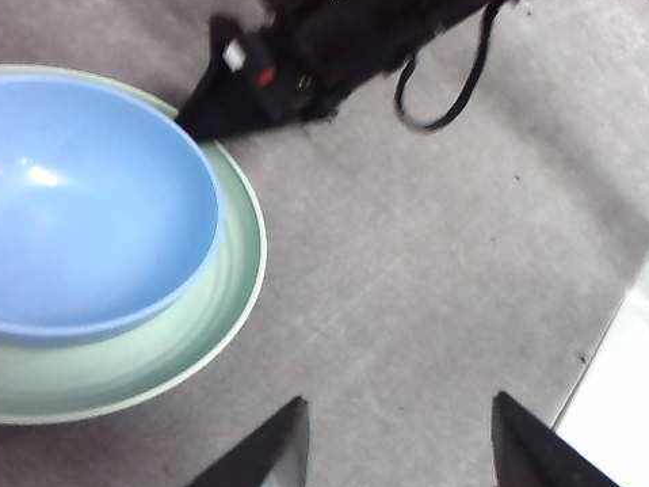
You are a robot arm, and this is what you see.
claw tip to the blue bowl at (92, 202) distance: 9.7 inches
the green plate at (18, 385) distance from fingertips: 7.7 inches
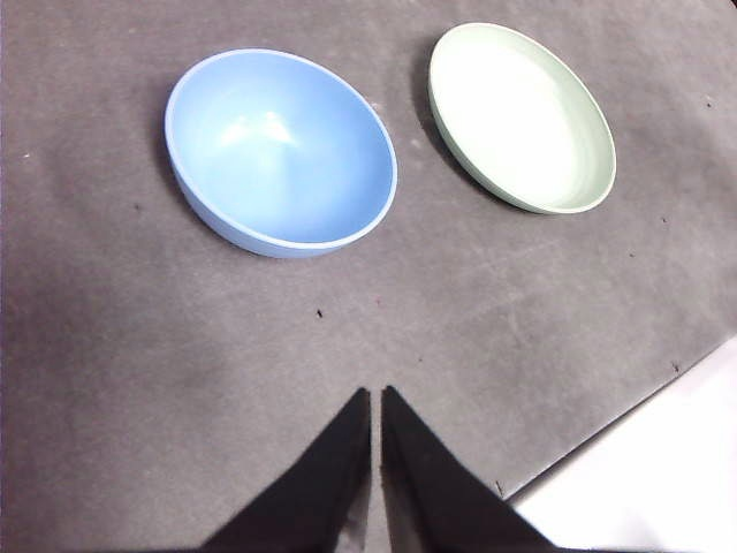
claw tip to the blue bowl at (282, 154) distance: 10.3 inches
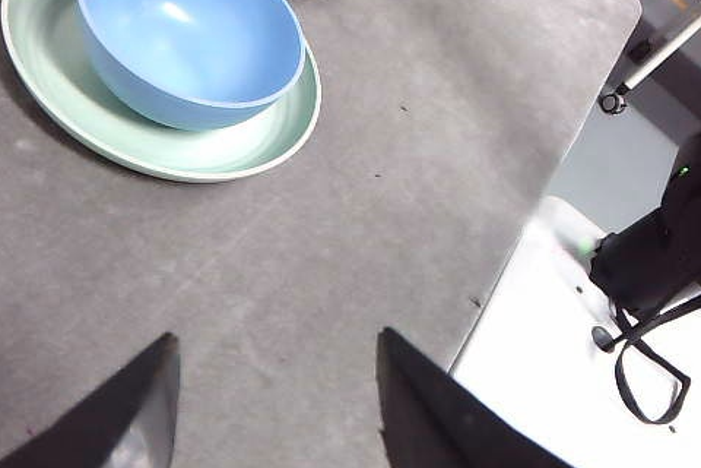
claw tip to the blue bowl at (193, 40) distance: 14.0 inches
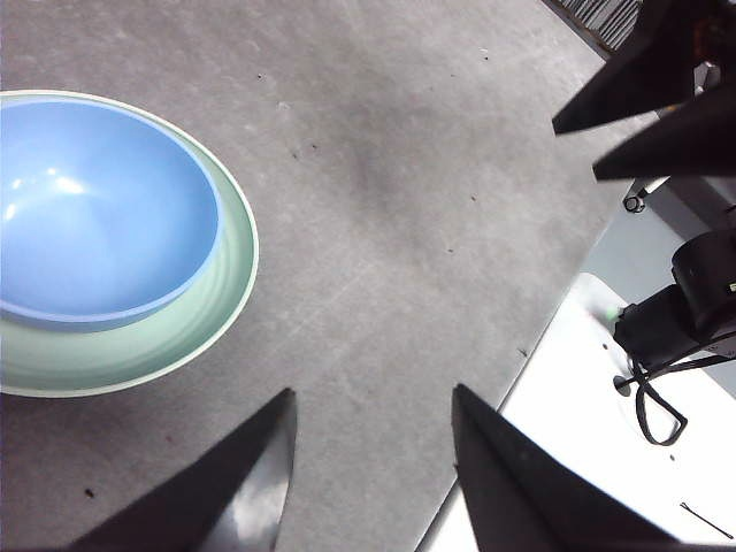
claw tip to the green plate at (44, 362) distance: 7.6 inches
